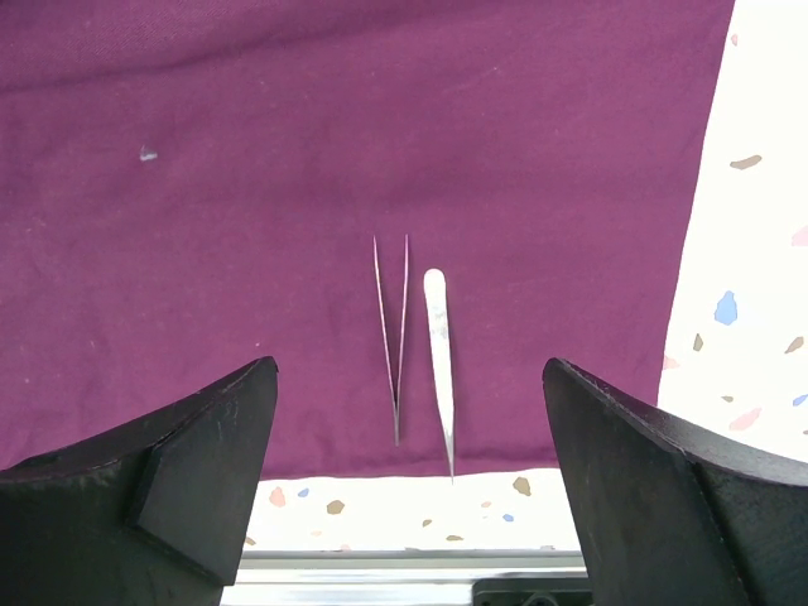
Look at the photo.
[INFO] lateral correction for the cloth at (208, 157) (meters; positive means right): -0.09
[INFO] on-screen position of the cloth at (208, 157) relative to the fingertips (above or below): above
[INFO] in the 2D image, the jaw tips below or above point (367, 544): above
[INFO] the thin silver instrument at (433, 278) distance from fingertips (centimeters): 11
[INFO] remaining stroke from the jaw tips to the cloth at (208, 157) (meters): 0.12
